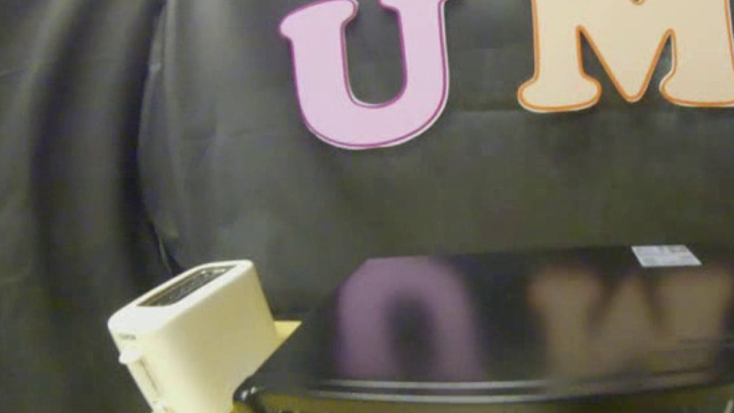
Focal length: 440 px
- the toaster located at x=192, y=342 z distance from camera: 17.2 inches
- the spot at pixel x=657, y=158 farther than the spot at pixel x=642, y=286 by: 11.2 inches
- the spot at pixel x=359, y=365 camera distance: 8.4 inches
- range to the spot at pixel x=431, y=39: 23.6 inches
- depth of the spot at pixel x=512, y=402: 6.3 inches
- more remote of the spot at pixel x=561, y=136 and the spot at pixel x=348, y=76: The spot at pixel x=348, y=76
